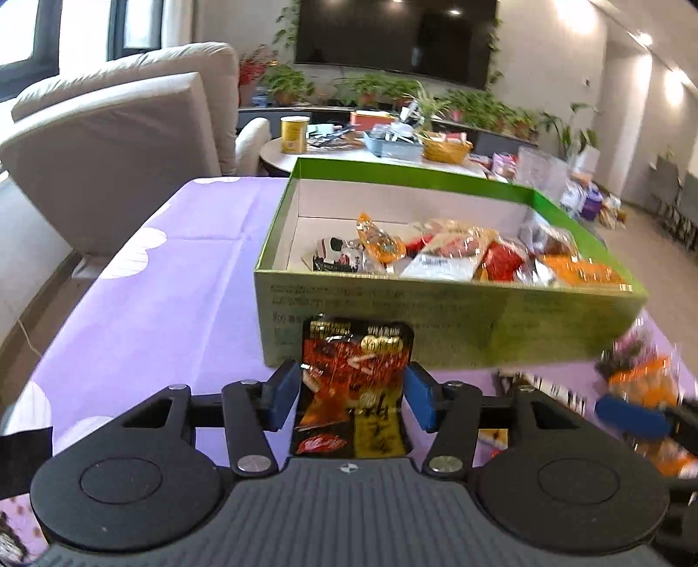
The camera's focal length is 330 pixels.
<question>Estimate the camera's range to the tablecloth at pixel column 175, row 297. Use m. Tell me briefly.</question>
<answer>In camera coordinates, the tablecloth at pixel column 175, row 297 has a depth of 0.225 m.</answer>
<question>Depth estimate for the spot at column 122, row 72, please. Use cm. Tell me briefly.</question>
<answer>Looking through the camera, the spot at column 122, row 72 is about 40.4 cm away.</answer>
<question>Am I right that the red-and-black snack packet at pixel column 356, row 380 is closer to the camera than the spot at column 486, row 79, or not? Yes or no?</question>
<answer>Yes.</answer>
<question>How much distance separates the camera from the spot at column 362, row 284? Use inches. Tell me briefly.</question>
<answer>The distance between the lens and the spot at column 362, row 284 is 5.9 in.</answer>
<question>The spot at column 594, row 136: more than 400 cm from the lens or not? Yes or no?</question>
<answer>No.</answer>
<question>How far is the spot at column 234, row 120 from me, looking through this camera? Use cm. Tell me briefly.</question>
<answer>The depth of the spot at column 234, row 120 is 61.5 cm.</answer>
